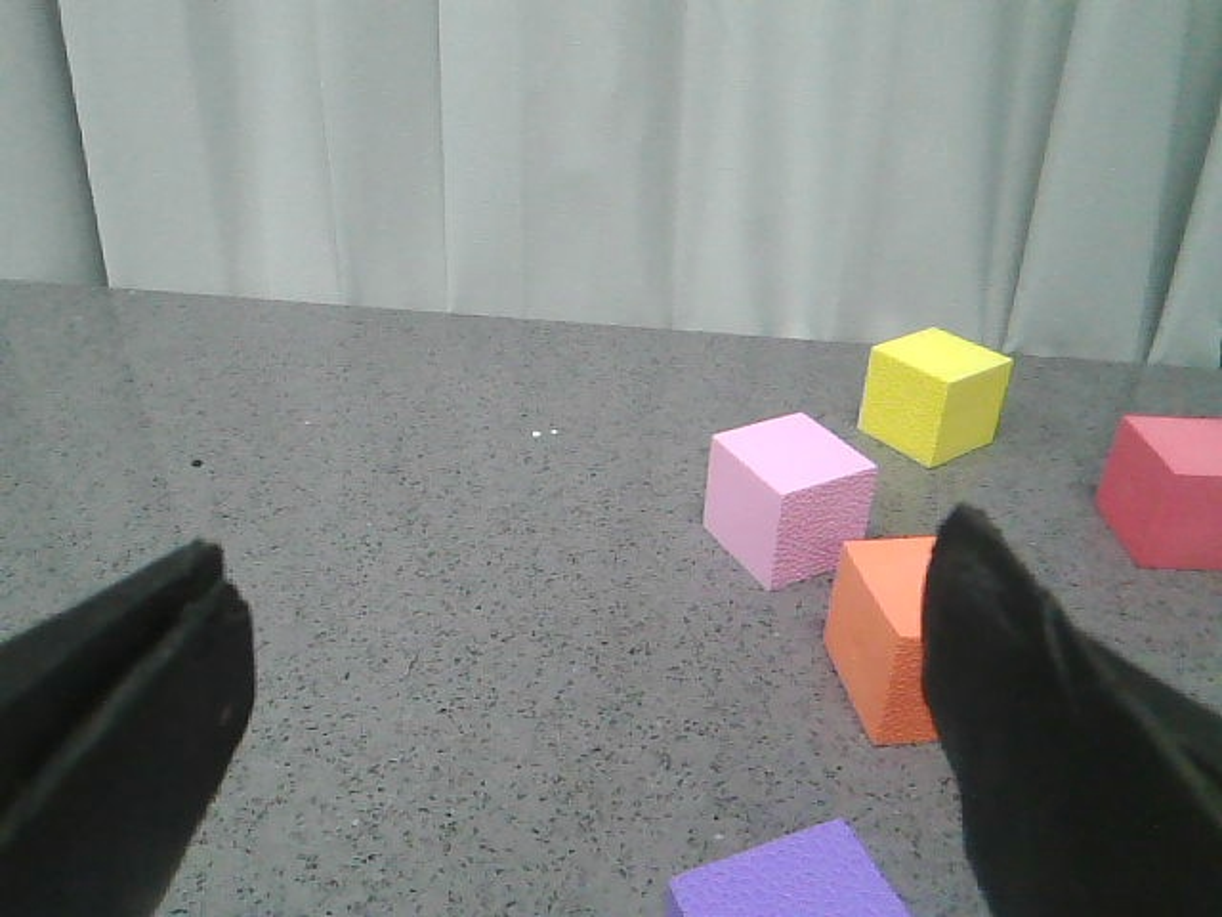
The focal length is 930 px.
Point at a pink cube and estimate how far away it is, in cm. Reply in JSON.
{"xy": [791, 488], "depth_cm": 44.8}
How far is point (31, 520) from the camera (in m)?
0.51
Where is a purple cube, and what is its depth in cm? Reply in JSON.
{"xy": [808, 874], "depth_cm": 27.2}
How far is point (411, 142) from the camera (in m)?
0.71
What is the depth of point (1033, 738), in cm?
8.1
